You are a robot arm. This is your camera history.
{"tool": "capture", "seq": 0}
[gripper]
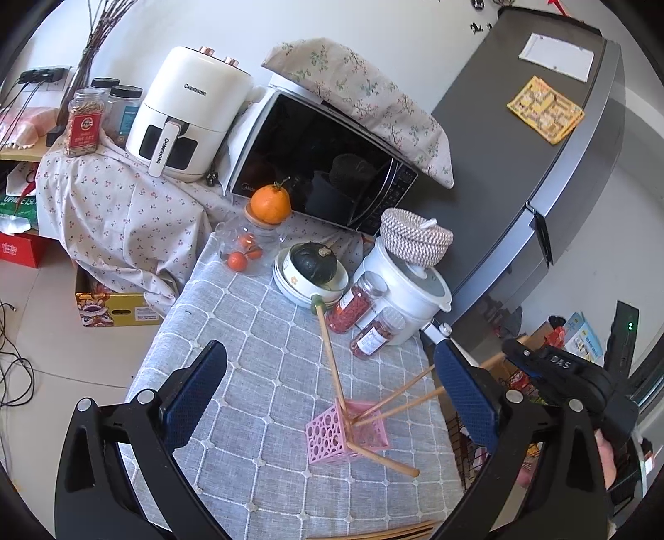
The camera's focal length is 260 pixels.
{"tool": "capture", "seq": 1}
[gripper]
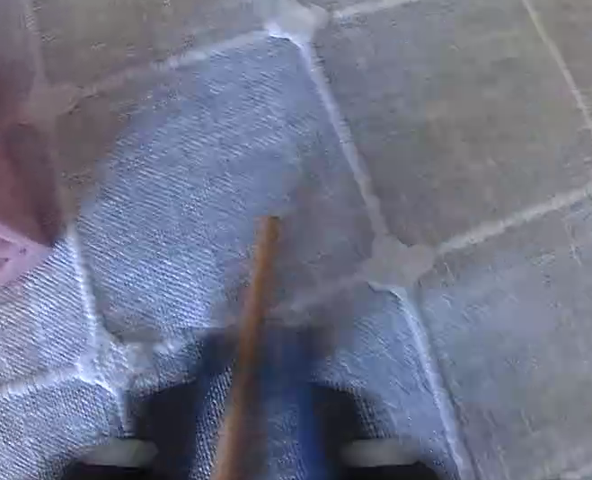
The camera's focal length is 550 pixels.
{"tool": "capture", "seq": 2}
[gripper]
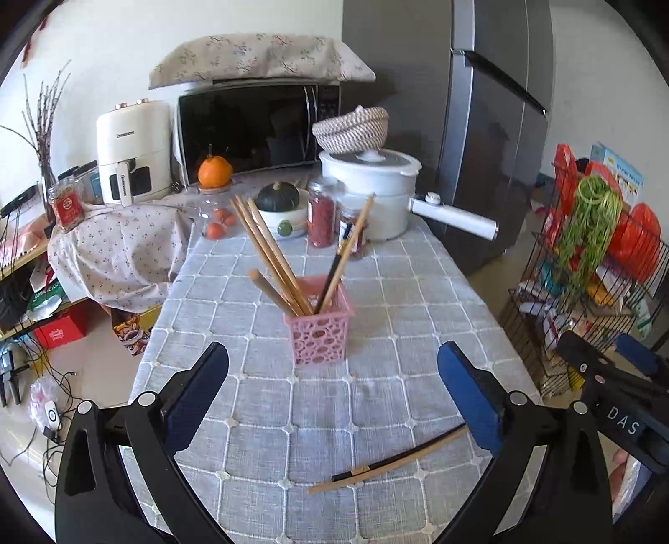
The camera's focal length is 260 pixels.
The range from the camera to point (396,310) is 42.4 cm.
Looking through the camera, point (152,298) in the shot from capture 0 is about 53.9 cm away.
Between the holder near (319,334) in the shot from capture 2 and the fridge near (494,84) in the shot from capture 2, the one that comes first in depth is the holder.
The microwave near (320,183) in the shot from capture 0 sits 58.6 cm from the camera.
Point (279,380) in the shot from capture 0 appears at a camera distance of 39.0 cm.
